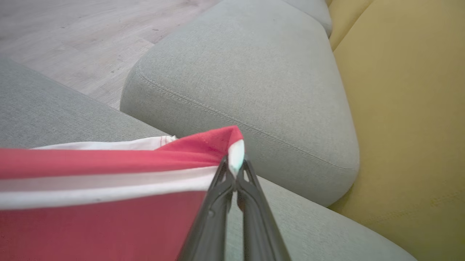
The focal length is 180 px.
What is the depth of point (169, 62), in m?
0.353
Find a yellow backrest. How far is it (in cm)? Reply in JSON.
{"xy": [397, 38], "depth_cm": 54.0}
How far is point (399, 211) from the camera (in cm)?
32.8
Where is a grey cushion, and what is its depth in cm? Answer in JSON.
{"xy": [239, 71], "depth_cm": 38.9}
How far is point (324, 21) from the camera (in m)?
1.149
